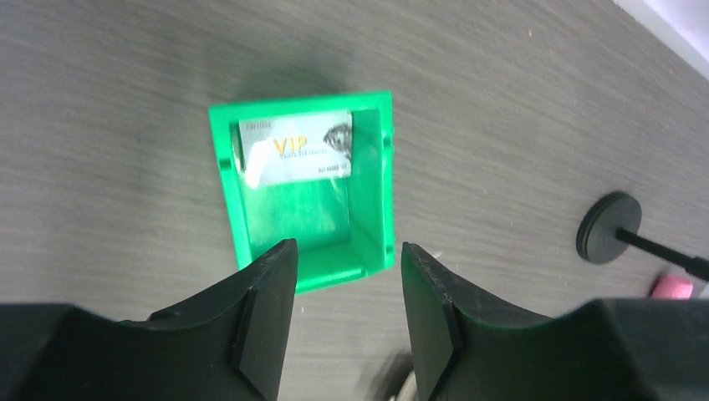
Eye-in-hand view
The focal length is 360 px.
distance camera the green bin at (x=226, y=192)
Give it in m. Leave out the unit.
0.233
Distance of the spot at pixel (x=257, y=378) from the lens in m? Leave out the unit.
0.087
Does the spot at pixel (x=145, y=78) fall at a range of less than 0.4 m from the camera? (yes/no)
Yes
what is distance of the spot at pixel (x=451, y=184) to the camera
Give it in m. Leave out the unit.
0.394
Quick one: depth of the spot at pixel (x=546, y=273) in m? Leave out the unit.
0.511
Less than 0.027 m from the camera: is that where the spot at pixel (x=472, y=381) is? (yes/no)
No
